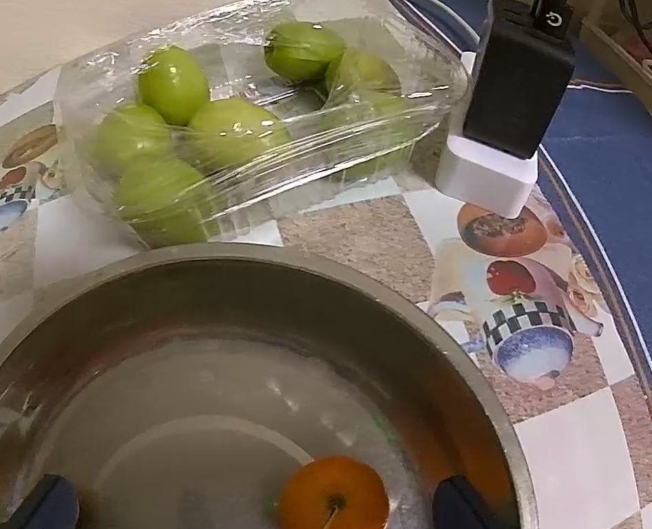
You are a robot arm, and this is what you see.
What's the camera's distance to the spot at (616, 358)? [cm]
17.3 centimeters
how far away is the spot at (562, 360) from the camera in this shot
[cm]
17.2 centimeters
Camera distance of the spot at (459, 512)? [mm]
85 millimeters
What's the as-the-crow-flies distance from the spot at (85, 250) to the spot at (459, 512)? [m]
0.208 meters
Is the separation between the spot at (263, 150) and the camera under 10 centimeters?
No
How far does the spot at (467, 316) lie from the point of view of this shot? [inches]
7.2 inches
